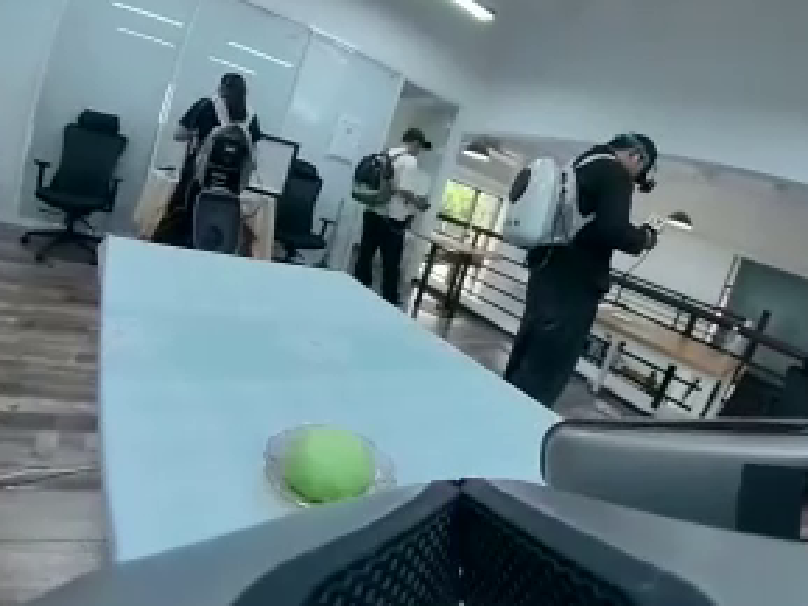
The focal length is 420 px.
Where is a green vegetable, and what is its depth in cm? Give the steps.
Location: (325, 467)
Endpoints: (283, 464), (373, 464)
Size in the image = 373 - 283 = 90 px
True size ~ 10.1 cm
Depth = focal length * true size / size in the image = 420 * 10.1 / 90 = 47.1 cm
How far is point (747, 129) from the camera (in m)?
2.94
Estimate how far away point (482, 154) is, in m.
5.72
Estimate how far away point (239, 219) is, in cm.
256.9
